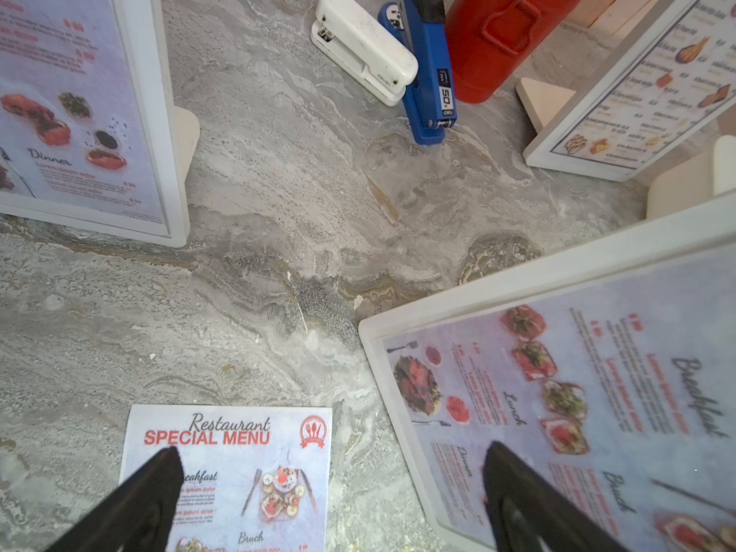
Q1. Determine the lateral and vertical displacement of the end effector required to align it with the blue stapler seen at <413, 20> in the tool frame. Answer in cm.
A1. You'd move 7.6 cm to the right and 16.1 cm up.

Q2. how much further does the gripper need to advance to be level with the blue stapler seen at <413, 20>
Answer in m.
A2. It's 0.292 m.

